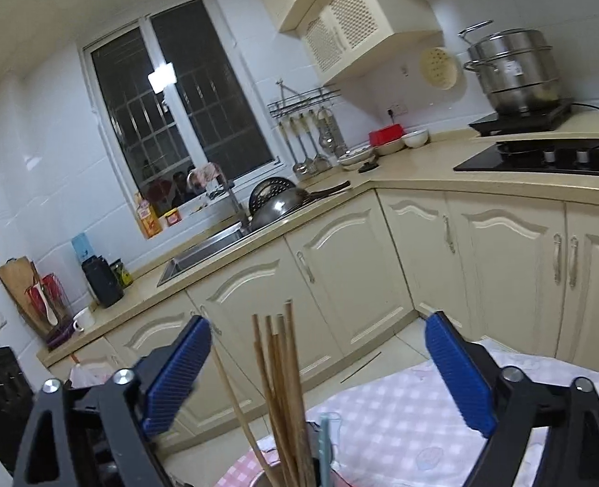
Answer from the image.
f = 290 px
nearer the camera? point (435, 143) or point (360, 81)
Answer in a sentence.
Looking at point (435, 143) and point (360, 81), the camera sits closer to point (435, 143).
which is nearer, point (311, 189) or point (274, 406)
Answer in a sentence.
The nearer to the camera, of point (311, 189) and point (274, 406), is point (274, 406).
Give me the depth of point (500, 20). Answer in a sentence.
Relative to the camera, point (500, 20) sits at a depth of 2 ft.
